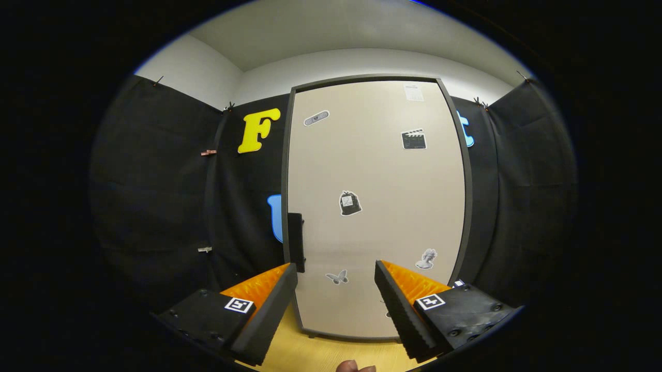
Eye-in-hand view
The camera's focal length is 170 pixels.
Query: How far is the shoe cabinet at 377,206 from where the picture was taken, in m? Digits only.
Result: 0.290
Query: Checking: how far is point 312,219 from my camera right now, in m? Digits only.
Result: 0.320
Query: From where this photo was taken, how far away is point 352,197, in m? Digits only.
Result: 0.301
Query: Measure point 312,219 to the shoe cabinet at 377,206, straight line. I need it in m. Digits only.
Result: 0.126
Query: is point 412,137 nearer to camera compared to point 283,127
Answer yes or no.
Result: yes
